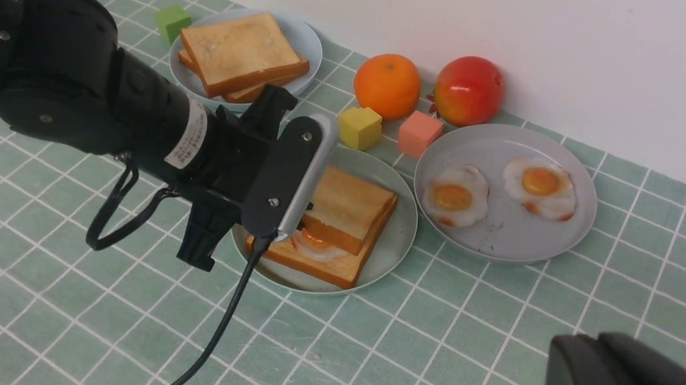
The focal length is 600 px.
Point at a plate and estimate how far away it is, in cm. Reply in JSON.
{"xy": [515, 236], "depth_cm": 59.9}
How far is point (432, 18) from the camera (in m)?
0.68
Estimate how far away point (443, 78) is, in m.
0.66
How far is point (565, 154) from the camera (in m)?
0.65
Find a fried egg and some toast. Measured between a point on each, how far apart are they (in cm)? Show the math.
Fried egg: at (456, 192), depth: about 62.3 cm
Toast: at (242, 54), depth: about 71.4 cm
Difference across the image: about 29.4 cm
Depth difference = 71.4 - 62.3 = 9.1 cm
Straight-line distance = sqrt(difference across the image^2 + depth difference^2) = sqrt(29.4^2 + 9.1^2) = 30.8 cm
